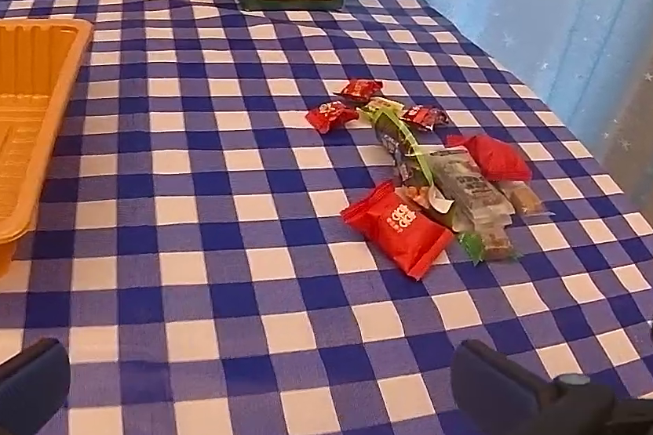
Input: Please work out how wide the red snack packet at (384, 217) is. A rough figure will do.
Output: Approximately 4 centimeters.
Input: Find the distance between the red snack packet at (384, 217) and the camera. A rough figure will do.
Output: Approximately 38 centimeters.
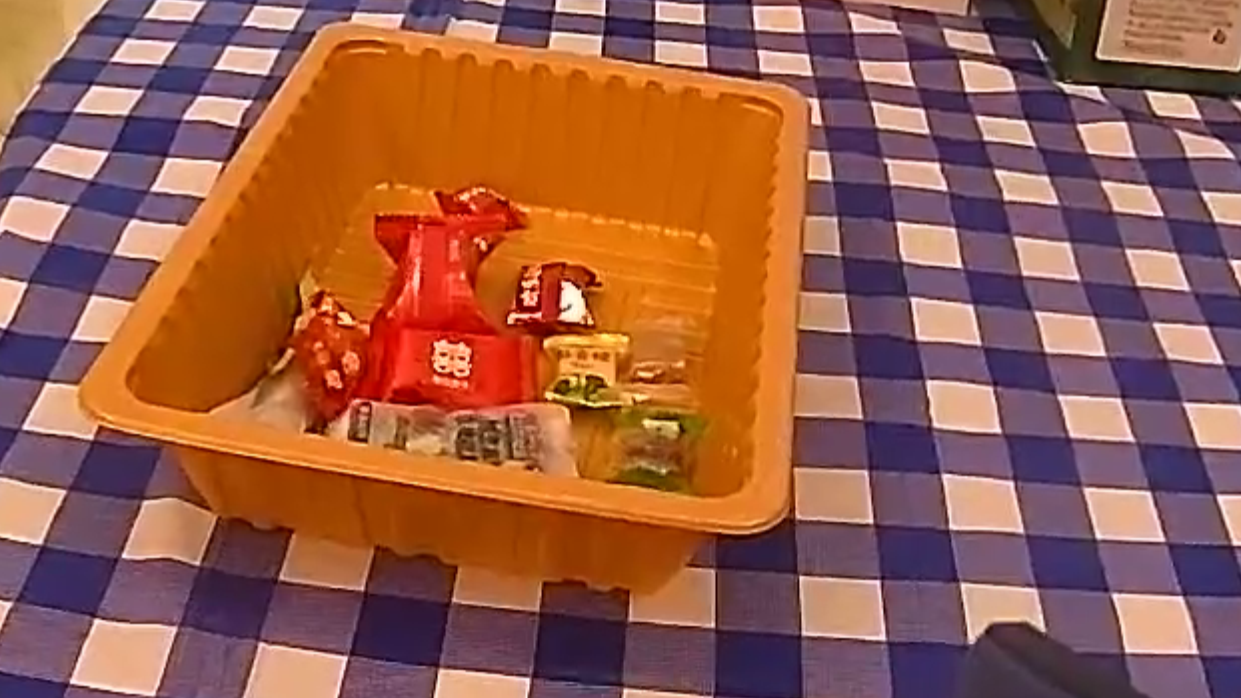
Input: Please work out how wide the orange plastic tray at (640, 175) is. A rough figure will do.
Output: Approximately 21 centimeters.
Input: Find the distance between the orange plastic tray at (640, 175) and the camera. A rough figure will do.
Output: Approximately 64 centimeters.
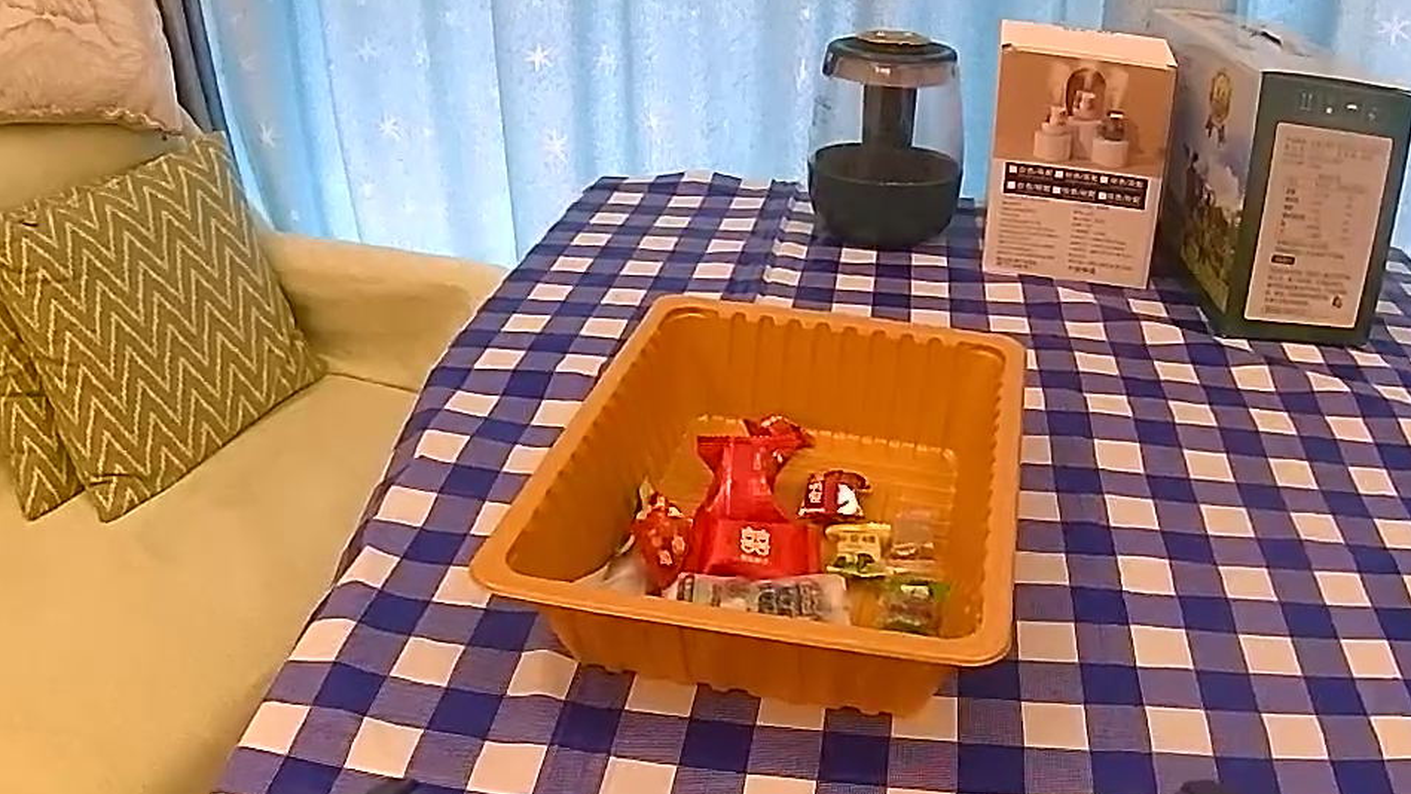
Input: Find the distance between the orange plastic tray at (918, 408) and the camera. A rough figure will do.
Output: Approximately 63 centimeters.
